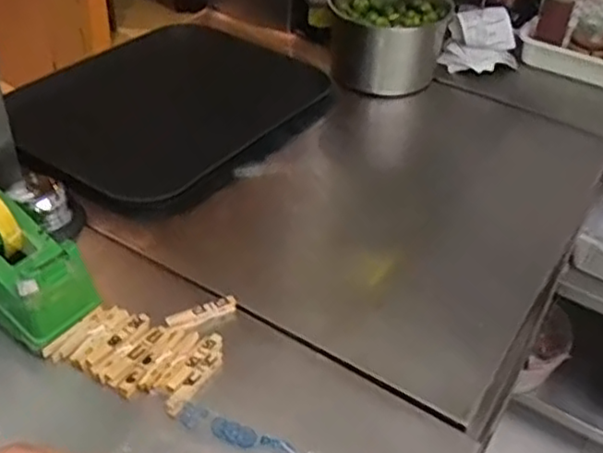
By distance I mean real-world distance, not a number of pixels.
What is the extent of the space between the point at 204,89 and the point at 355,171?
28.6cm

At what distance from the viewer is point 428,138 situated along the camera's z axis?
3.790 ft

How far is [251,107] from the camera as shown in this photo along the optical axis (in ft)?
3.640

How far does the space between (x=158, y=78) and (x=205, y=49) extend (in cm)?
10.9

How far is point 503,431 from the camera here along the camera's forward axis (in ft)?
5.005

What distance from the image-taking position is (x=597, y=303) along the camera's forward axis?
1253 millimetres

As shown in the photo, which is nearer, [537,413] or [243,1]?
[243,1]

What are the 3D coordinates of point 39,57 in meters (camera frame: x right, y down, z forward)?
(-0.925, -0.594, 2.403)

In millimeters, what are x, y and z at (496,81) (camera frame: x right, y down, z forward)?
(326, -242, 1134)

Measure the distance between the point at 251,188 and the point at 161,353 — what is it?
1.552ft

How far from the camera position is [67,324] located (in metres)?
0.639

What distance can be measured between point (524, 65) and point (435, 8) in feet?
0.721

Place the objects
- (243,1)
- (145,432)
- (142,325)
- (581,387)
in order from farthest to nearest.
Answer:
1. (581,387)
2. (243,1)
3. (142,325)
4. (145,432)

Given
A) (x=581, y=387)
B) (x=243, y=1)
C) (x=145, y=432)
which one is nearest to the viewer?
(x=145, y=432)

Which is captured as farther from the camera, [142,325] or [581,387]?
[581,387]

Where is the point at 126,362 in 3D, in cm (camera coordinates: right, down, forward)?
(-16.2, 12.6, 62.8)

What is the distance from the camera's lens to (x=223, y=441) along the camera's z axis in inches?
22.93

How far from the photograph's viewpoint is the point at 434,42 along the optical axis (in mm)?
1057

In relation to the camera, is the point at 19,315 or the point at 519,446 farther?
the point at 519,446

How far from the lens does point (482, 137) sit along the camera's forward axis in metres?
1.160

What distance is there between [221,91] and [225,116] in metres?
0.051

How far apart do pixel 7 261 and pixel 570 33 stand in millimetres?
988

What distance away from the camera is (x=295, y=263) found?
109.9 cm
